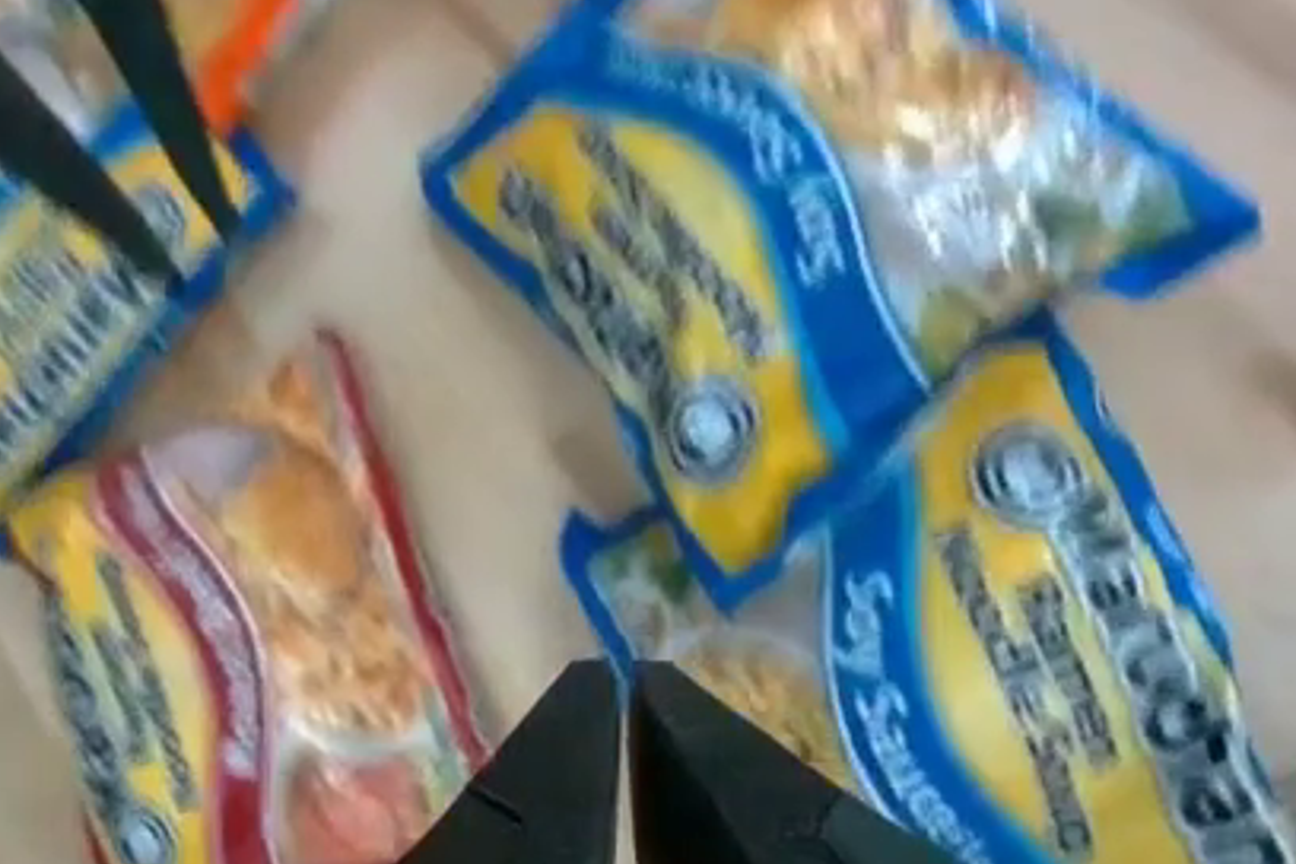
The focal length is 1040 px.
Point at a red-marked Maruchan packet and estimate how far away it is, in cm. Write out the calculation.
Pixel: (252, 652)
Edge pixels: (67, 713), (427, 587)
Apparent size = √((427 - 67)² + (713 - 587)²) = 381 px
Actual size ≈ 10.3 cm
Depth = focal length · actual size / apparent size = 1040 · 10.3 / 381 = 28.1 cm
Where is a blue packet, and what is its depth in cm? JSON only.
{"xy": [789, 169], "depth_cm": 19.9}
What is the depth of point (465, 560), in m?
0.27
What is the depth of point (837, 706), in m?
0.20
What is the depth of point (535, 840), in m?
0.07
